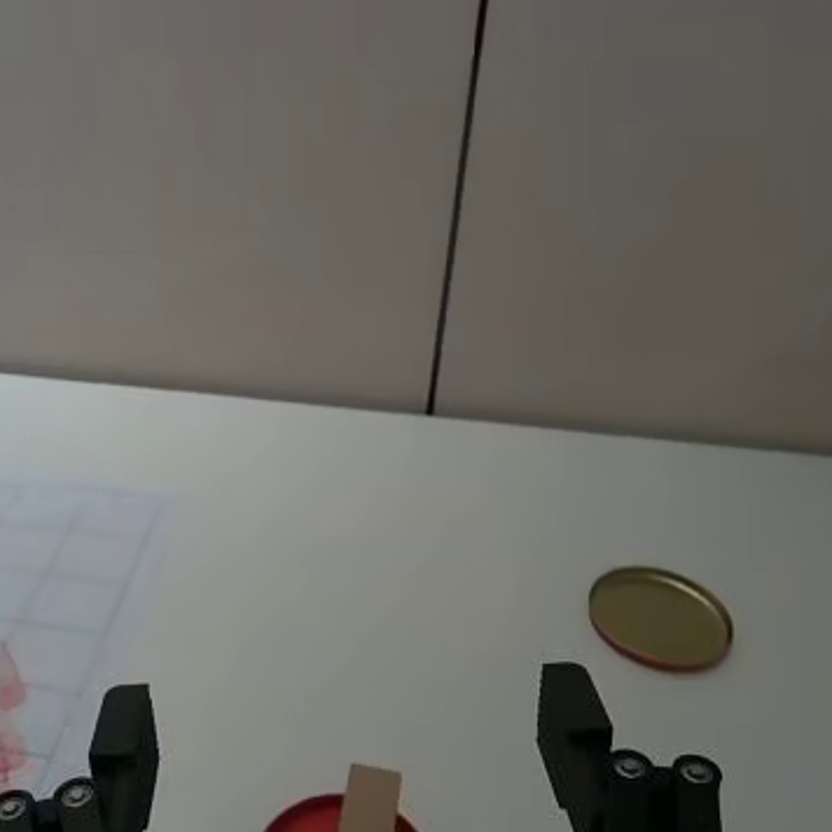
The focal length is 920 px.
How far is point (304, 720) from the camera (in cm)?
38.2
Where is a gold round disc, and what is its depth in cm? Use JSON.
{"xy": [660, 618], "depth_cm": 43.6}
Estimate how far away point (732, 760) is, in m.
0.379
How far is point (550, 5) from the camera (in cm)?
42.7
